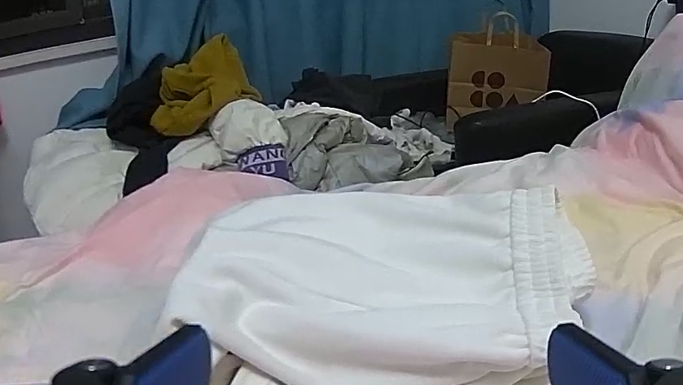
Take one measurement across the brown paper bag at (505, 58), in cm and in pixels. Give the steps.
Actual span ≈ 30.7 cm
Edge pixels: (447, 76), (544, 47)
Apparent span = sqrt((544 - 447)^2 + (76 - 47)^2) = 101 px
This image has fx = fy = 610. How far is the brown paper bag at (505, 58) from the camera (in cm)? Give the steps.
Distance = focal length * actual span / apparent span = 610 * 30.7 / 101 = 185.4 cm
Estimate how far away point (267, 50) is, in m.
1.788
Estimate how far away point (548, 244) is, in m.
0.498
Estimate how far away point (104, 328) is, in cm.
54.0
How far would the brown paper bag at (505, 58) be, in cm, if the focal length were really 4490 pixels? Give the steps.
Distance = focal length * actual span / apparent span = 4490 * 30.7 / 101 = 1364.8 cm
